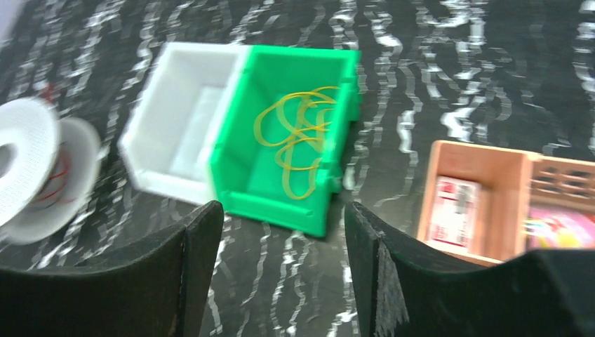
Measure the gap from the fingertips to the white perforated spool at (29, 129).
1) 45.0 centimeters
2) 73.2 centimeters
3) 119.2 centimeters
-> 1
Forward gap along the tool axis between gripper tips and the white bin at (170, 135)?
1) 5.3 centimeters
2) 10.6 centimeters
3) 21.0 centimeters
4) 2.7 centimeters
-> 3
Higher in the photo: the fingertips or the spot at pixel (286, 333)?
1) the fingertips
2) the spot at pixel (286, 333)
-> 1
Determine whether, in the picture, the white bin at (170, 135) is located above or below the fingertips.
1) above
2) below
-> 1
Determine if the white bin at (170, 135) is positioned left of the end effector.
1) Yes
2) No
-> 1
